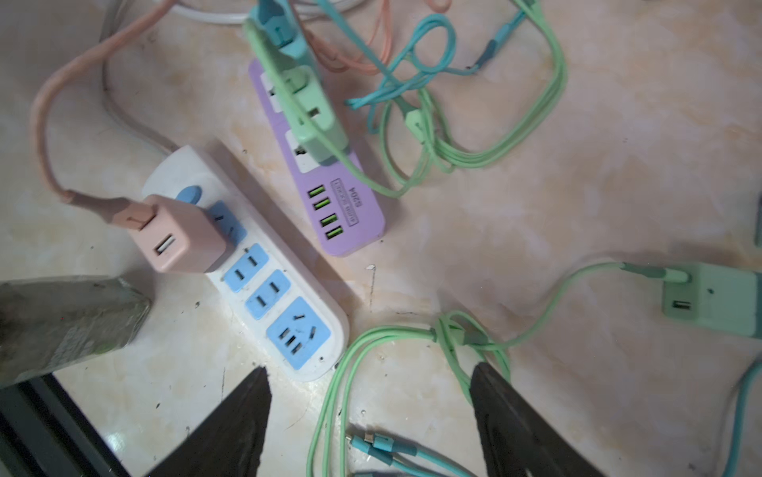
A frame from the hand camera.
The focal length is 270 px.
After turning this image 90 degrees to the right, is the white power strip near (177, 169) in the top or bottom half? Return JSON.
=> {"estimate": "top"}
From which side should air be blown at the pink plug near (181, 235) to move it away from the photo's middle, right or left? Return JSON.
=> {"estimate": "right"}
